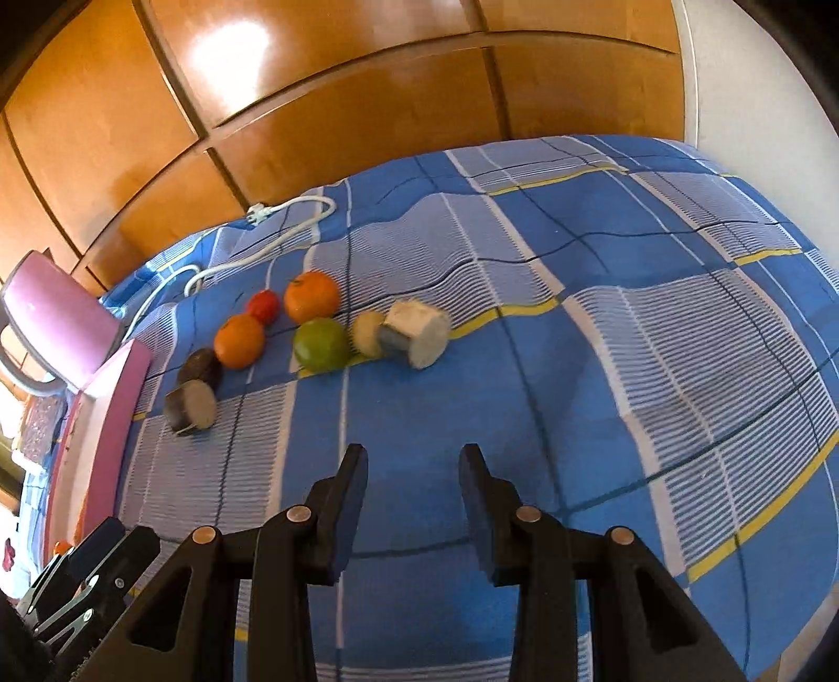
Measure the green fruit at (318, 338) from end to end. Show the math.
True span ≈ 3.0 cm
Edge pixels: (314, 319), (327, 371)
Span in pixels = √((327 - 314)² + (371 - 319)²) = 54 px
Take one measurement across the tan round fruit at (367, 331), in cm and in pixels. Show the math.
True span ≈ 2.5 cm
Edge pixels: (365, 355), (369, 310)
Span in pixels = √((369 - 365)² + (355 - 310)²) = 45 px
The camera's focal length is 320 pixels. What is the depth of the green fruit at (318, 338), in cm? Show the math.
Depth = focal length × true span / span in pixels = 320 × 3.0 / 54 = 17.8 cm
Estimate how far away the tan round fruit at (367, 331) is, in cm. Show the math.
Depth = focal length × true span / span in pixels = 320 × 2.5 / 45 = 17.8 cm
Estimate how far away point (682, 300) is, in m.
0.142
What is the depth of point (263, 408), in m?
0.184
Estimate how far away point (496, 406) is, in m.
0.142
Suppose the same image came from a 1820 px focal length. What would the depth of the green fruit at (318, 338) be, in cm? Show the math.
Depth = focal length × true span / span in pixels = 1820 × 3.0 / 54 = 101.1 cm
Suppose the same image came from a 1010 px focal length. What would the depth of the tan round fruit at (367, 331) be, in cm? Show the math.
Depth = focal length × true span / span in pixels = 1010 × 2.5 / 45 = 56.1 cm
